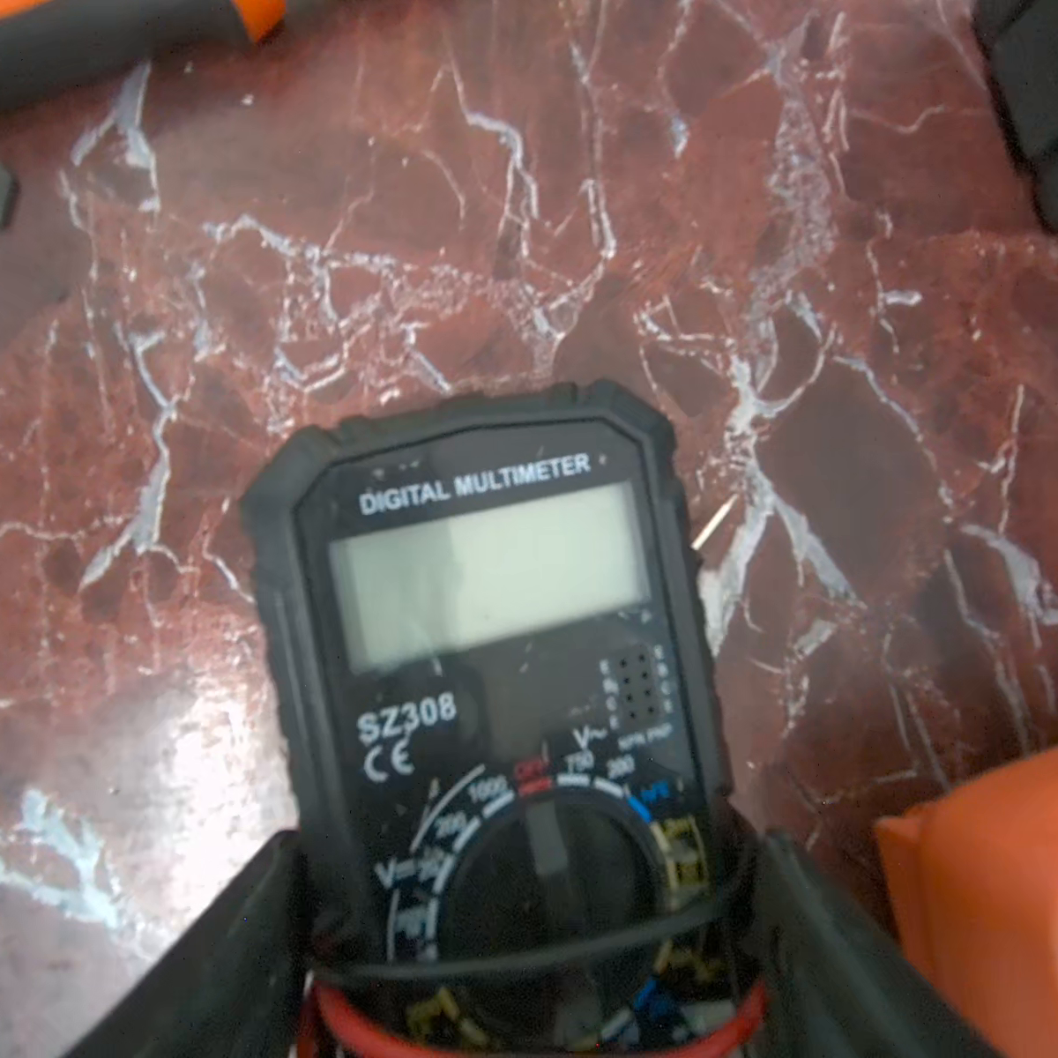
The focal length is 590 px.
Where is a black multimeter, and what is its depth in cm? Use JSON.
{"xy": [478, 567], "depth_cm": 8.7}
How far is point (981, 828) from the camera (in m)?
0.093
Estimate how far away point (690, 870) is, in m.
0.082
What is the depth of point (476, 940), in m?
0.078
